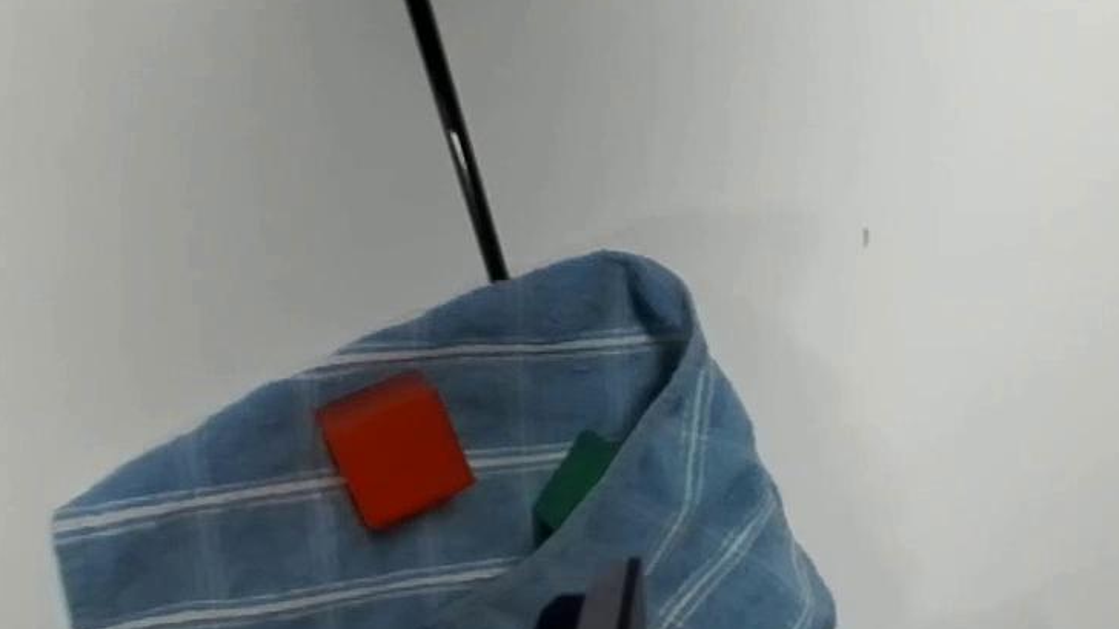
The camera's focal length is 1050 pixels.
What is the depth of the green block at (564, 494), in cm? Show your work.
Actual size ≈ 6.4 cm
Edge pixels: (535, 538), (603, 437)
Apparent size = √((603 − 535)² + (538 − 437)²) = 122 px
Distance = focal length × actual size / apparent size = 1050 × 6.4 / 122 = 55.1 cm
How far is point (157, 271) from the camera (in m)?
0.454
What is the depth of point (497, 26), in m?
0.485
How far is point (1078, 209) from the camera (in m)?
0.637
